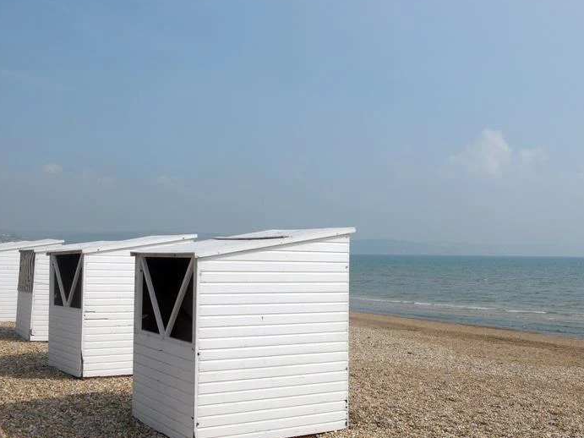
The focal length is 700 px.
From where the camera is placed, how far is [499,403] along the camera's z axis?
33.0 ft

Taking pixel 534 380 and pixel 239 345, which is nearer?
pixel 239 345

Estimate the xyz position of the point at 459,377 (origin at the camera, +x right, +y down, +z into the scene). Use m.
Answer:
(3.08, 2.92, 12.73)

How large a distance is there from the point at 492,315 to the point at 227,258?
95.4 feet

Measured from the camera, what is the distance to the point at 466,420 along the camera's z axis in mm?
8699

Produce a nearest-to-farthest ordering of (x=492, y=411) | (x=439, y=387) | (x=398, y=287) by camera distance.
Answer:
(x=492, y=411)
(x=439, y=387)
(x=398, y=287)

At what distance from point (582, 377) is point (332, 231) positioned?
8640 mm

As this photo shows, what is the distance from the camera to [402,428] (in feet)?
26.6

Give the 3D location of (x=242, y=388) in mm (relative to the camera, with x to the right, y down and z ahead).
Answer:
(-487, 1701, 7085)

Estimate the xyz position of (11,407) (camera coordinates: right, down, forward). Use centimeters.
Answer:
(-345, 232, 890)

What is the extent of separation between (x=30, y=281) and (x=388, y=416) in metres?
9.64

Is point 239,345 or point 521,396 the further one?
point 521,396

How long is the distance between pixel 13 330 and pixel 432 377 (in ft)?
33.0

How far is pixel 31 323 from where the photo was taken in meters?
15.0

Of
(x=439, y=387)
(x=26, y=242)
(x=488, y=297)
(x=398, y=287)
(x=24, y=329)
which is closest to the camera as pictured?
(x=439, y=387)

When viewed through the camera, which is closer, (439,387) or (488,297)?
(439,387)

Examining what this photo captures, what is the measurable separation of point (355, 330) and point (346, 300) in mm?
14381

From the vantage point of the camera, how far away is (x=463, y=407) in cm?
961

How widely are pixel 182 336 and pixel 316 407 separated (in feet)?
5.36

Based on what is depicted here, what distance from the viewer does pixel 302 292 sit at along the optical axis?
7.47 metres

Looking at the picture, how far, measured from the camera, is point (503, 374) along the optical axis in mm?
13589

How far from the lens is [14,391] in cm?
983

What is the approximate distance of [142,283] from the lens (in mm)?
8496
